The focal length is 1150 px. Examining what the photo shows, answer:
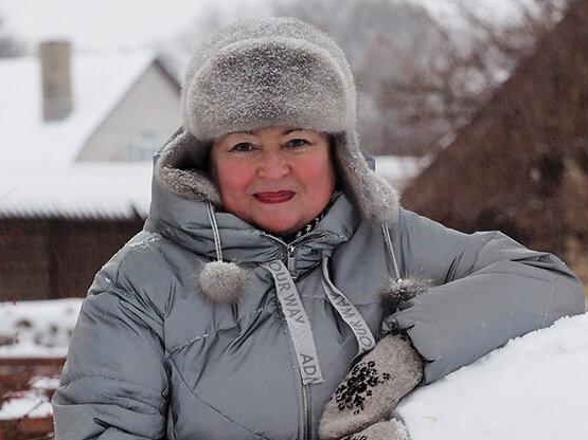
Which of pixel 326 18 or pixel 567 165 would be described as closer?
pixel 567 165

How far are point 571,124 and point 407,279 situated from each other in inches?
303

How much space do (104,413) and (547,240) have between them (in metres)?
8.36

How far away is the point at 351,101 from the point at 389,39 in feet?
37.1

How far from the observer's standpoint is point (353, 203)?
2.29 meters

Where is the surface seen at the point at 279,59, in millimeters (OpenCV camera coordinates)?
(-29, -309, 2219)

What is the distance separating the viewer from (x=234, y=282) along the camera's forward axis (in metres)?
2.09

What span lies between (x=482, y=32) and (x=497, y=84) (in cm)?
53

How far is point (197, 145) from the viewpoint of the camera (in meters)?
2.33

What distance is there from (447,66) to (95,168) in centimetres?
563

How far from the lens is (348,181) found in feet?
7.58

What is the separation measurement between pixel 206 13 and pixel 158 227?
54939 mm

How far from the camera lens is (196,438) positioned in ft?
6.75

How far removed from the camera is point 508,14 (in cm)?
1111

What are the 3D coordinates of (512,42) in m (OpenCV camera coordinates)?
(2.05, -1.67, 11.01)

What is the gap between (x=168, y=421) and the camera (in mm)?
2092

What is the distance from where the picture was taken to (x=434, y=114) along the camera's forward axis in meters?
12.2

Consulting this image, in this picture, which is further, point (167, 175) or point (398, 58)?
point (398, 58)

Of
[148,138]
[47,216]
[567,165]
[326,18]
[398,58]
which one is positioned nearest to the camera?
[567,165]

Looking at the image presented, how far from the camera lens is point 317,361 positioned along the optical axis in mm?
2090

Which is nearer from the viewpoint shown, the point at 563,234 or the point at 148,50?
the point at 563,234

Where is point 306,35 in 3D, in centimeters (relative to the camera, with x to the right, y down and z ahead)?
(2, -37, 233)

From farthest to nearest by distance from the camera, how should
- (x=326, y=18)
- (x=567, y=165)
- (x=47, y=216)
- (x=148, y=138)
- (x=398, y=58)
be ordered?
(x=326, y=18) > (x=148, y=138) > (x=47, y=216) > (x=398, y=58) > (x=567, y=165)
